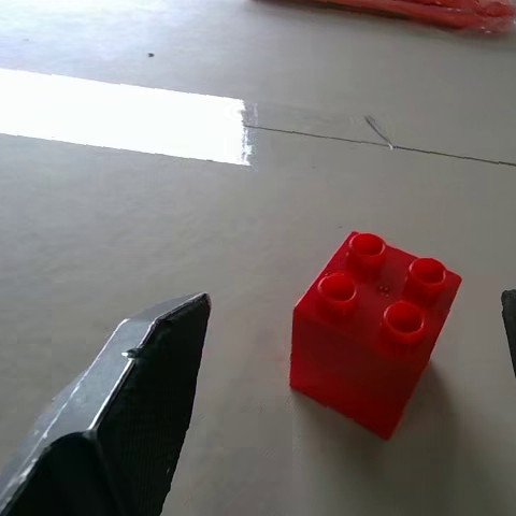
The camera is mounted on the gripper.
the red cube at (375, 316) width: 3 cm
